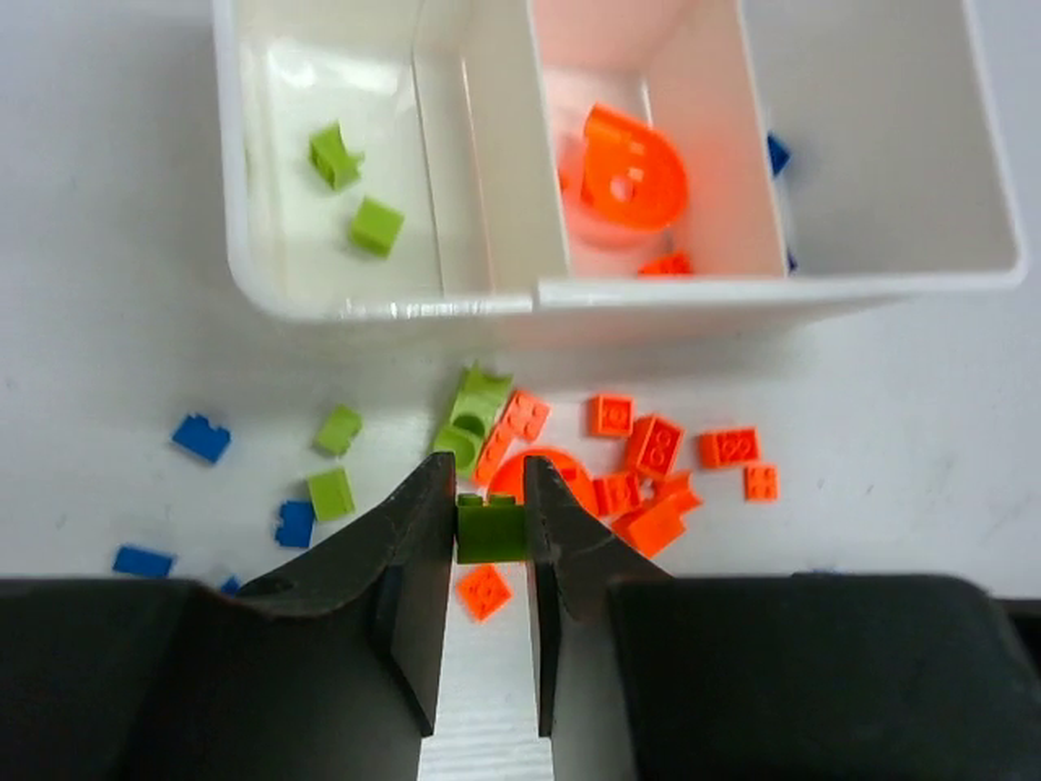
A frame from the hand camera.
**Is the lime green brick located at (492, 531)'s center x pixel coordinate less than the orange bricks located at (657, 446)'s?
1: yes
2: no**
1

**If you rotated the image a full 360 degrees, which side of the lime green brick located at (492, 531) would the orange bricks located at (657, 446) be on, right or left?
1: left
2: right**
2

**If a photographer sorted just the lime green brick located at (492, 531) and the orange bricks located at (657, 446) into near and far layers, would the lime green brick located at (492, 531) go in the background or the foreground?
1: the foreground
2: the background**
1

